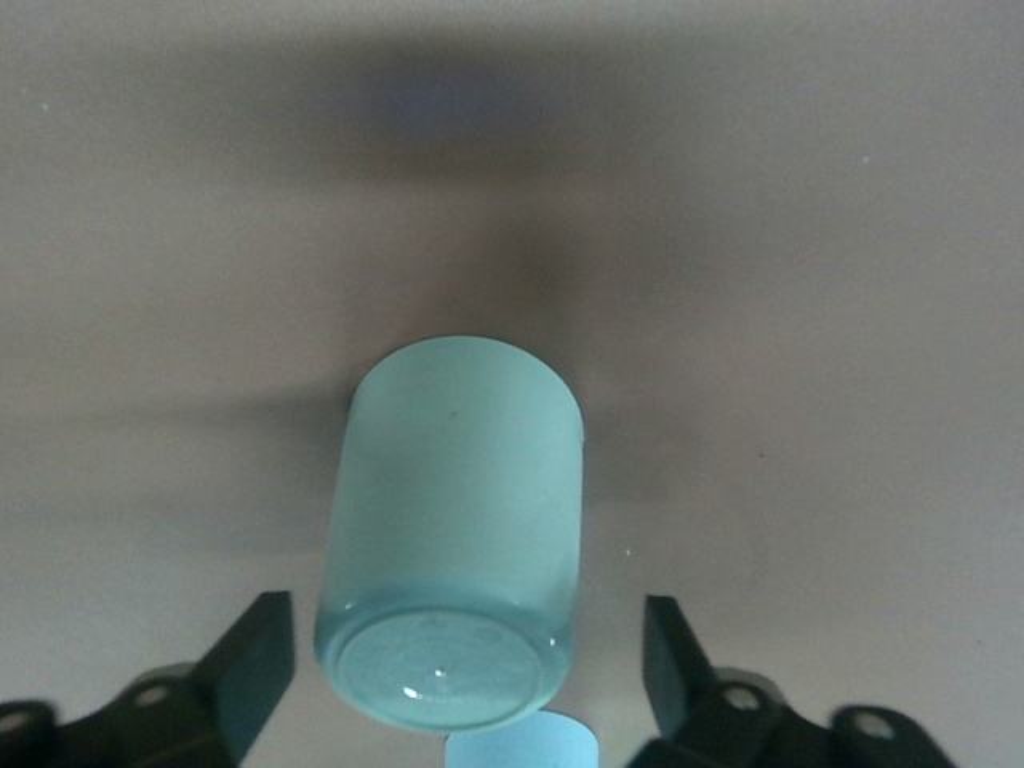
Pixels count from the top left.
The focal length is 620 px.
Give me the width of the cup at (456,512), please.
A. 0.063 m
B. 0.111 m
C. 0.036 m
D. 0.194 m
A.
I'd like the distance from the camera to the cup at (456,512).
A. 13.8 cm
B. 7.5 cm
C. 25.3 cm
A.
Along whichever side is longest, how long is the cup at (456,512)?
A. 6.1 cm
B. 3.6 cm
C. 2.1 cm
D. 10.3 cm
D.
